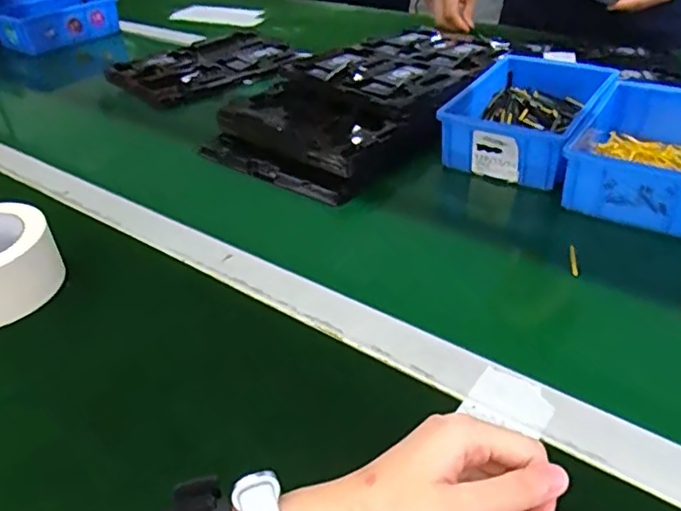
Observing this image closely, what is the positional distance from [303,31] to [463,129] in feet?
2.067

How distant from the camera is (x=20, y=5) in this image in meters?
1.091

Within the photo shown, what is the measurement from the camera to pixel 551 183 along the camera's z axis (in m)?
0.604

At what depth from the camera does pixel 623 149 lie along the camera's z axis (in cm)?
61.7

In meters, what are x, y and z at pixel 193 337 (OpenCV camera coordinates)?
(-0.109, 0.061, 0.441)

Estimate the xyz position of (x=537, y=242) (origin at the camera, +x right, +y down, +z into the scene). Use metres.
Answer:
(0.210, -0.013, 0.633)

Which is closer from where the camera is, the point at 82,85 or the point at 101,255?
the point at 101,255

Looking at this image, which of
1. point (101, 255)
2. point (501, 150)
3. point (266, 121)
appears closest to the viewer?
point (101, 255)

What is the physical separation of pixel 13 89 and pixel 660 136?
114.3cm

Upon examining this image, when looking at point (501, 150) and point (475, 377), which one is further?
point (501, 150)

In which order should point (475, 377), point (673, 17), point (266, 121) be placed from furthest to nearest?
point (673, 17)
point (266, 121)
point (475, 377)

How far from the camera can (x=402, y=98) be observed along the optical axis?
28.77 inches

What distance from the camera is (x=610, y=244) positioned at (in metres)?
0.603

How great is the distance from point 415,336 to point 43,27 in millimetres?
1010

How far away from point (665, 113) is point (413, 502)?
57.4cm

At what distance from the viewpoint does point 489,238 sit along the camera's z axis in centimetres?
68.1

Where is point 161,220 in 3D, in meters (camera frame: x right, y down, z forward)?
(-0.169, -0.034, 0.563)

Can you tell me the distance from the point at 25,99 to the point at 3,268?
35.72 inches

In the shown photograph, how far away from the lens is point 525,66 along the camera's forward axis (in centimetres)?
76.0

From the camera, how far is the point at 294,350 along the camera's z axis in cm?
44.1

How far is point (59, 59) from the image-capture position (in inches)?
42.48

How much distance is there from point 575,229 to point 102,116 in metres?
1.083

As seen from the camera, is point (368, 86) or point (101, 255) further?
point (368, 86)
